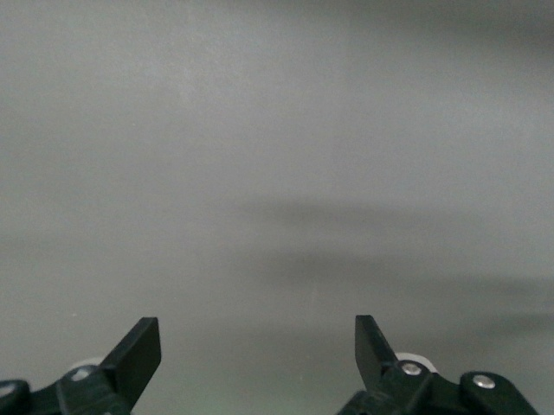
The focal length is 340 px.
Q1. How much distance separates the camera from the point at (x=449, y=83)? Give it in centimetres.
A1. about 46.6 cm

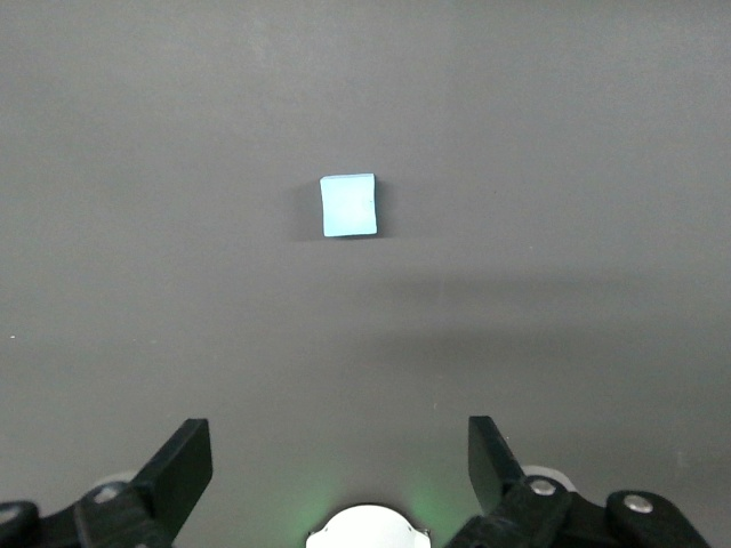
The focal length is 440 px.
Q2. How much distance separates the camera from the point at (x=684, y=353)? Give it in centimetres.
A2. about 58.4 cm

